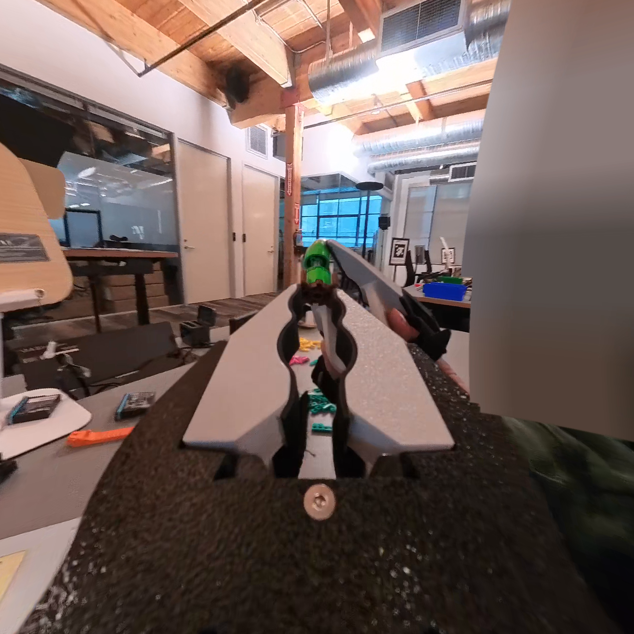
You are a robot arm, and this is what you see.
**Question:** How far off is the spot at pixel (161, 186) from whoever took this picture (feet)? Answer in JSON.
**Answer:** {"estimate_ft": 12.3}

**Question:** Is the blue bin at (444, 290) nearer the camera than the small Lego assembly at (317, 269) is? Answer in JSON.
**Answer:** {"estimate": false}

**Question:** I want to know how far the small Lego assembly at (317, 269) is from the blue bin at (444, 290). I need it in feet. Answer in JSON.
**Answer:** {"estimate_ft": 6.8}

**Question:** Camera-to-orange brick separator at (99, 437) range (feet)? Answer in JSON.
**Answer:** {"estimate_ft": 1.1}

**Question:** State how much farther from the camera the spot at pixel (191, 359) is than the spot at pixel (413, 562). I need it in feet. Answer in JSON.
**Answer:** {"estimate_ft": 1.9}

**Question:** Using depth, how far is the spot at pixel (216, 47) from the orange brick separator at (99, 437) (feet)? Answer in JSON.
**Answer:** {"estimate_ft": 16.2}

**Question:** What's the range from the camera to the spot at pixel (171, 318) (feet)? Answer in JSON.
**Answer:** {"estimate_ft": 11.2}

